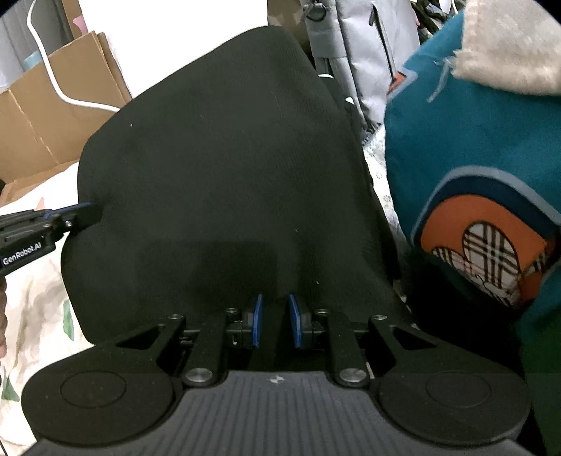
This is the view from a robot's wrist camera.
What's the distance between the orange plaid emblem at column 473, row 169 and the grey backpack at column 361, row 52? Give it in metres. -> 0.259 m
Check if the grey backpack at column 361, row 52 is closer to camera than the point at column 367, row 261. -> no
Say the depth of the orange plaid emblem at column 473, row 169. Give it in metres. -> 0.112 m
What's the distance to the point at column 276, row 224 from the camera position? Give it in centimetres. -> 17.2 cm
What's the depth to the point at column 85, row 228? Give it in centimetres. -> 17.7 cm
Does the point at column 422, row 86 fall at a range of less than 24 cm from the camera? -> yes
